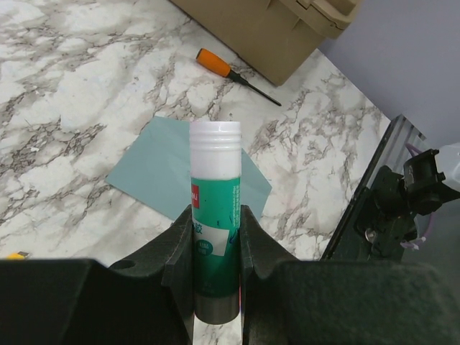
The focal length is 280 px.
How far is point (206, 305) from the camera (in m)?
0.10
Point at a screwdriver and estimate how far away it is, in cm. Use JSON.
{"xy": [206, 59], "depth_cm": 50.6}
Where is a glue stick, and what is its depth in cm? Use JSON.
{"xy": [214, 140], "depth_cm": 10.1}
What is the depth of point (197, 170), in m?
0.10
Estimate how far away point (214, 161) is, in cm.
10.2
